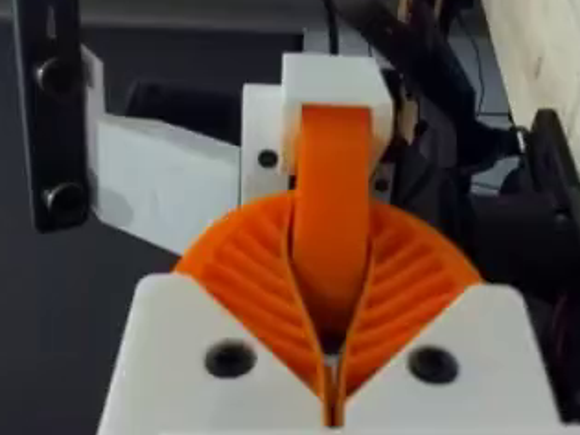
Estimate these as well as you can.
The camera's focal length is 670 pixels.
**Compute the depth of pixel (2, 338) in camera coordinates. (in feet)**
About 8.0 ft.

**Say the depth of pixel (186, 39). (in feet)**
About 12.1 ft.

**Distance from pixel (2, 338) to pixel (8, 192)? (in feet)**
About 2.3 ft.

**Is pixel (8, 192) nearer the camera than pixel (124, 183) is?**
Nope.

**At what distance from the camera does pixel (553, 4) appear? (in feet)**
About 1.6 ft.

